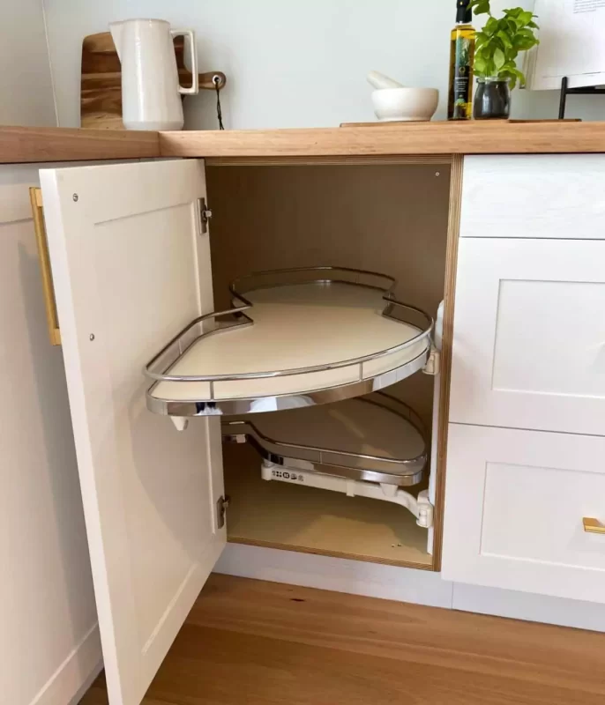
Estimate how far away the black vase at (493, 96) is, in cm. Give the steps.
Edges: (491, 78), (491, 119)
True span ~ 7.2 cm
Apparent span = 119 - 78 = 41 px
Focal length ~ 620 px
Distance = focal length * true span / apparent span = 620 * 7.2 / 41 = 108.9 cm
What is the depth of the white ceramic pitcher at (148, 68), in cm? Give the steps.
Edges: (155, 19), (155, 131)
True span ~ 22.5 cm
Apparent span = 131 - 19 = 112 px
Distance = focal length * true span / apparent span = 620 * 22.5 / 112 = 124.6 cm
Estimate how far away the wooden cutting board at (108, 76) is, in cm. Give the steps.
Edges: (80, 80), (226, 80)
True span ~ 34.2 cm
Apparent span = 226 - 80 = 146 px
Distance = focal length * true span / apparent span = 620 * 34.2 / 146 = 145.2 cm
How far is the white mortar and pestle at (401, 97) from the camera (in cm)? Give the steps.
Edges: (367, 79), (439, 99)
True span ~ 13.7 cm
Apparent span = sqrt((439 - 367)**2 + (99 - 79)**2) = 75 px
Distance = focal length * true span / apparent span = 620 * 13.7 / 75 = 113.3 cm
